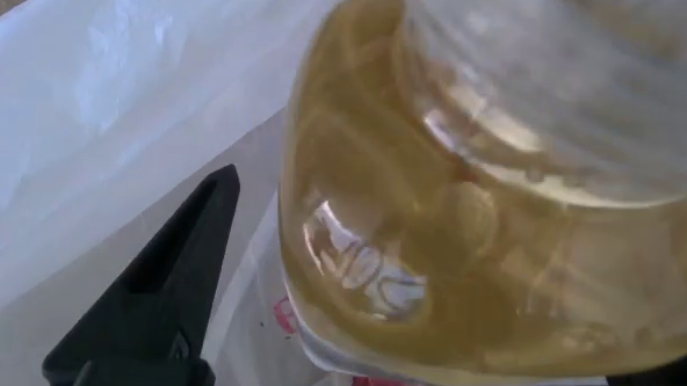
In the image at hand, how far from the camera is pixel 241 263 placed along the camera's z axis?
0.181 meters

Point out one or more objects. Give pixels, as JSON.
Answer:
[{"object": "bottle", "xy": [504, 219]}]

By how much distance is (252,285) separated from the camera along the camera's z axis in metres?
0.177

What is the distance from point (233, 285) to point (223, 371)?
0.120ft

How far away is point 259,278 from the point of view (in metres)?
0.179

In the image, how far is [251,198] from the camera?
18.7 cm

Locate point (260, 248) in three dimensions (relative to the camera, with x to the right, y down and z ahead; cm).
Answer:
(-4.0, 2.7, 18.4)

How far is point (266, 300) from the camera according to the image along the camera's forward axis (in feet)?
0.574

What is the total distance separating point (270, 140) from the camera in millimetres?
192

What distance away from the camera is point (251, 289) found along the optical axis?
0.579 ft

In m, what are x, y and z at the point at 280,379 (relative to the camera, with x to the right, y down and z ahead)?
(-0.027, 0.079, 0.159)

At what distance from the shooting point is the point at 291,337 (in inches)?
6.61
